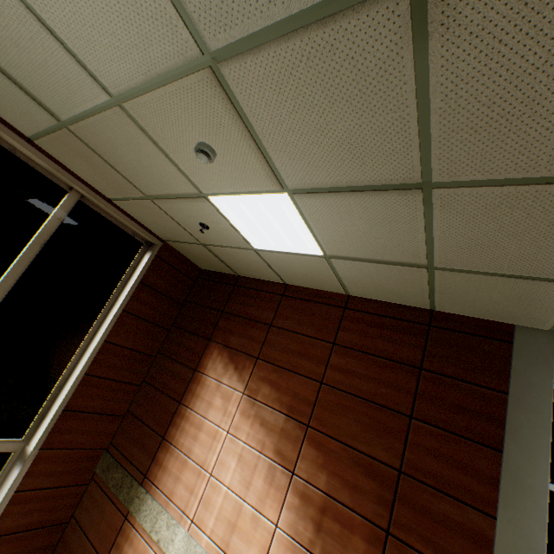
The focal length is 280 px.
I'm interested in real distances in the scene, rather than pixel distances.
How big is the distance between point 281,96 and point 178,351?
4.23 m

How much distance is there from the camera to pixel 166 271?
4812 mm

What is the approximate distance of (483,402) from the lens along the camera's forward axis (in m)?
2.62

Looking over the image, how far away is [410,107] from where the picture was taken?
1312 mm

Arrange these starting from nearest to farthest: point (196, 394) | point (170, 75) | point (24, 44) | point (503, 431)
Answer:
point (170, 75) → point (24, 44) → point (503, 431) → point (196, 394)

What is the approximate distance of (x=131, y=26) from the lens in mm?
1472

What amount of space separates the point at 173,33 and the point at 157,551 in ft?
16.3

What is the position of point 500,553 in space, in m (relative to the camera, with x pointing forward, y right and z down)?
(2.14, 1.73, 2.13)

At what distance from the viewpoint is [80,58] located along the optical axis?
1798mm

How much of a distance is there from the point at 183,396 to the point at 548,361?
4.36 meters

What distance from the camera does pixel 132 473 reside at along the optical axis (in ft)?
13.0

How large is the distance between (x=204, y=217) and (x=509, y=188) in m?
2.76

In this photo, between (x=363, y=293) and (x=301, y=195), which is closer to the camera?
(x=301, y=195)

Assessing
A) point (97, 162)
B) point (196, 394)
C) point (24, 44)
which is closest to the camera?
point (24, 44)

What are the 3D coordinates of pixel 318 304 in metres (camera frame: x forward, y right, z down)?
(3.91, 0.58, 0.39)

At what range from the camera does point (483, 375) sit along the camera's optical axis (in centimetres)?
272

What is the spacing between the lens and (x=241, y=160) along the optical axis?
2.10m

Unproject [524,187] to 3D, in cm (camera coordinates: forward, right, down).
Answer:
(145, 130, -47)

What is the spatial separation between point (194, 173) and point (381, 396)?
117 inches

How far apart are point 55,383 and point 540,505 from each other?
212 inches

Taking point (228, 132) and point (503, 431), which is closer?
point (228, 132)

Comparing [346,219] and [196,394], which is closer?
[346,219]

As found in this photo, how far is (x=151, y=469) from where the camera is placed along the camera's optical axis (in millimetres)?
3861
